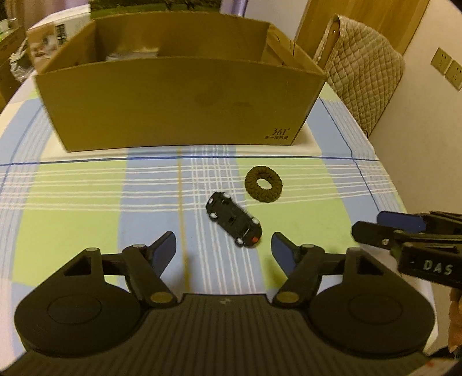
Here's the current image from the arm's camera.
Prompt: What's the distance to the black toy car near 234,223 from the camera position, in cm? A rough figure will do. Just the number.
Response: 21

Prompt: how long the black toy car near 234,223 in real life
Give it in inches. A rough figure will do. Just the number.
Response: 3

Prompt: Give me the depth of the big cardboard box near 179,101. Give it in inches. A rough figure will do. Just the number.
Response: 9

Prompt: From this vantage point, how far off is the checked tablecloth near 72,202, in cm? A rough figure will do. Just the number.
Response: 21

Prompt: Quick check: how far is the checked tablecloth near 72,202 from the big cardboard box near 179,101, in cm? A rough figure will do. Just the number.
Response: 17

